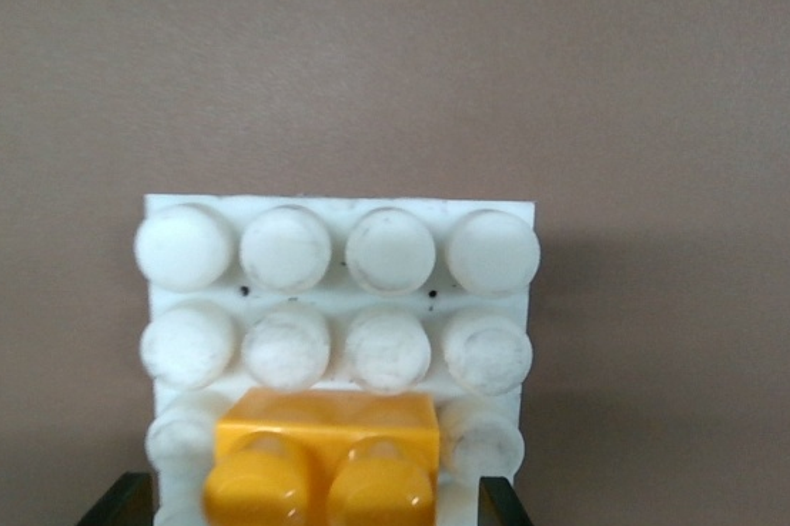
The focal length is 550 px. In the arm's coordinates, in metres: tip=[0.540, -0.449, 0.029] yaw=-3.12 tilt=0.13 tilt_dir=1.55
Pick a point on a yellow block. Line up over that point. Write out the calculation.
Yellow block: pixel (342, 463)
Where the gripper would land: (317, 487)
Gap right in the image ≈ 0.008 m
Gap up in the image ≈ 0.017 m
Image right, in the arm's axes = (cos(yaw), sin(yaw)) = (cos(-3.12), sin(-3.12)) = (-1.000, -0.022)
Image up, in the arm's axes = (-sin(yaw), cos(yaw)) = (0.022, -1.000)
Move = gap right × image right + gap up × image up = 0.008 × (-1.000, -0.022) + 0.017 × (0.022, -1.000) = (-0.008, -0.017) m
Goal = tip + move = (0.540, -0.449) + (-0.008, -0.017) = (0.532, -0.466) m
Distance to move = √((-0.008)² + (-0.017)²) = 0.019 m
Already lined up (within 0.02 m)? 0.019 < 0.02, so yes
